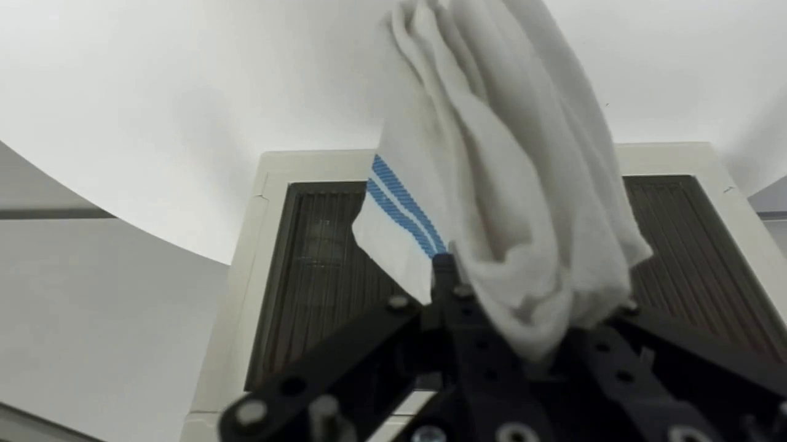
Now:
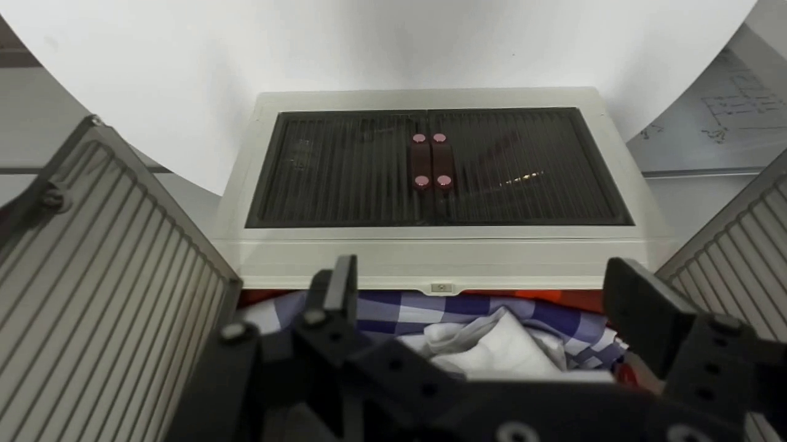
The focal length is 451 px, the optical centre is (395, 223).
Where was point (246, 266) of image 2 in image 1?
out of view
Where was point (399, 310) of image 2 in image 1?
out of view
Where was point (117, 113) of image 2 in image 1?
[82, 176]
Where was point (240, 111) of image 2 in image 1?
[238, 172]
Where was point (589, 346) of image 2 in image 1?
out of view
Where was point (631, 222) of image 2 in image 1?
out of view
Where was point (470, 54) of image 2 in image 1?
hidden
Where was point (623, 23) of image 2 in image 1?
[768, 64]
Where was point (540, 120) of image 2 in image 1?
[644, 196]
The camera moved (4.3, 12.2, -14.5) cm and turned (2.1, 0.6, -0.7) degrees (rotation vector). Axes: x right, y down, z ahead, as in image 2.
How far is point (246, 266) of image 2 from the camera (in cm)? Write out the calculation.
Same point in image 1: out of view, so can't triangulate
Depth by eye ≈ 43.1 cm
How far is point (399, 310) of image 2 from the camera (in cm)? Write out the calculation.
Same point in image 1: out of view, so can't triangulate
Depth by eye ≈ 45.1 cm
